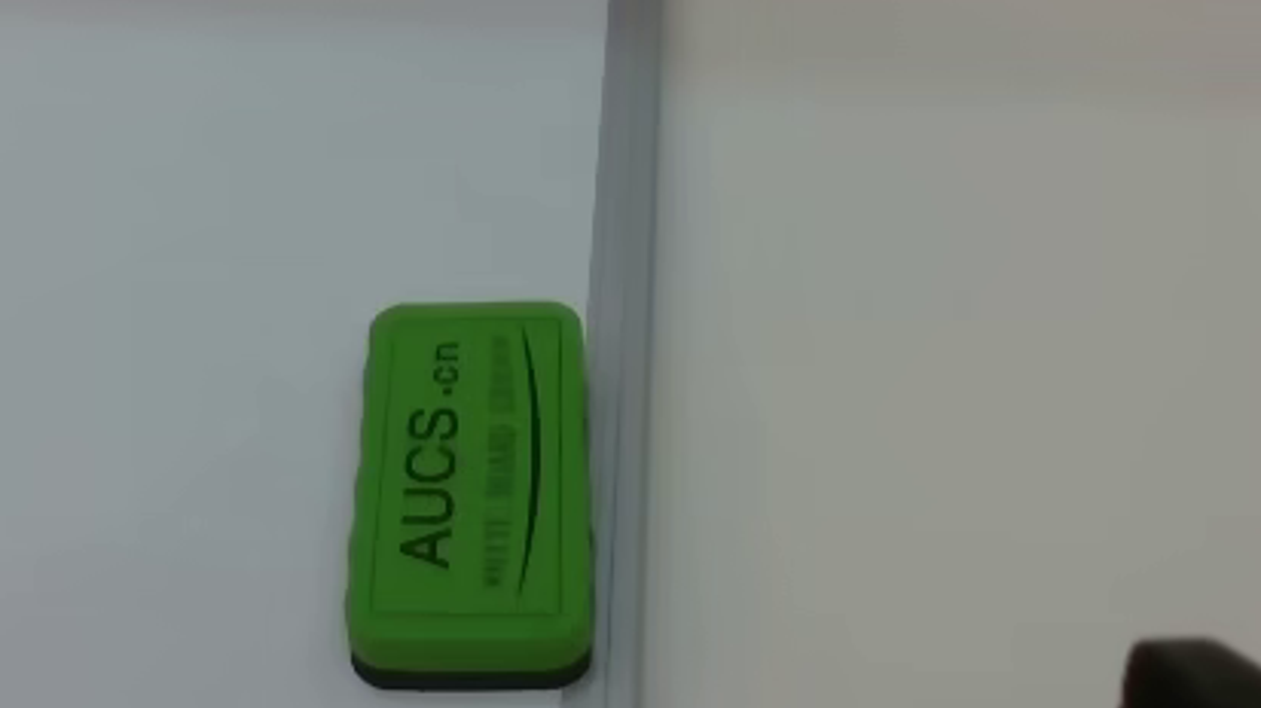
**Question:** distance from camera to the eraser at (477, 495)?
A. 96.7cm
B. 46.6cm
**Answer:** B. 46.6cm

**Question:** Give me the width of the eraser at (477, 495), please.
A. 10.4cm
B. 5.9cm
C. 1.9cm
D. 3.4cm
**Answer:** B. 5.9cm

